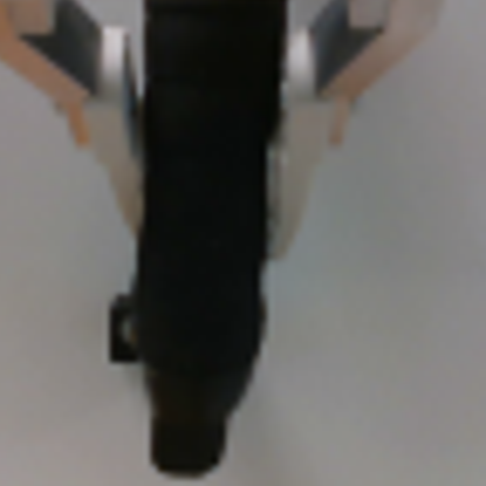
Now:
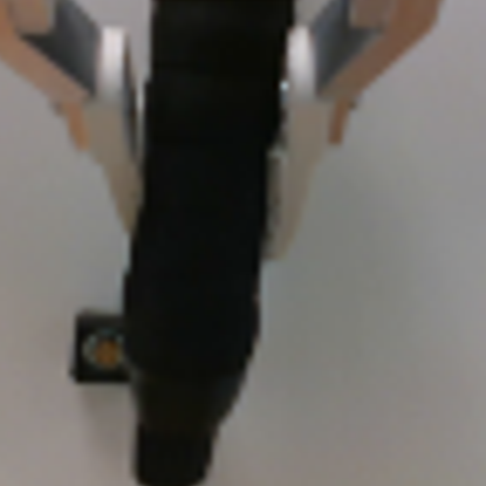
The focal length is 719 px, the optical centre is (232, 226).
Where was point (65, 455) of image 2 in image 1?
out of view
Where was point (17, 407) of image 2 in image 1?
out of view
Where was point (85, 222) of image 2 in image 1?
out of view
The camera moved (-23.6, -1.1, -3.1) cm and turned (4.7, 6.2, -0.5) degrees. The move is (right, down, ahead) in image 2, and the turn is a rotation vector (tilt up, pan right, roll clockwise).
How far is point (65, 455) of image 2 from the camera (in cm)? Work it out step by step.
In image 1: out of view, so can't triangulate
Depth ≈ 22.3 cm
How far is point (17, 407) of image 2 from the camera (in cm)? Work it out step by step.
In image 1: out of view, so can't triangulate
Depth ≈ 22.2 cm
